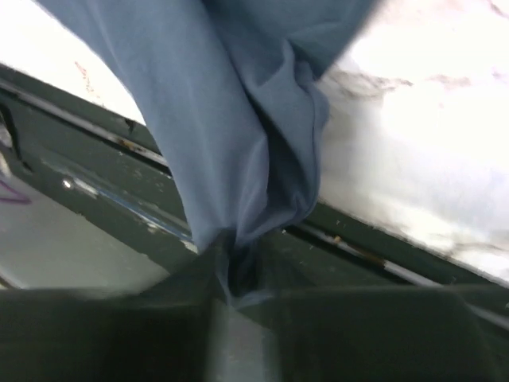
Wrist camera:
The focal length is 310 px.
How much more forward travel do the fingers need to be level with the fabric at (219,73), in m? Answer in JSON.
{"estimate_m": 0.06}

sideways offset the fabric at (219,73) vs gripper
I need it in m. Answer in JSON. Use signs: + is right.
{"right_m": -0.01}

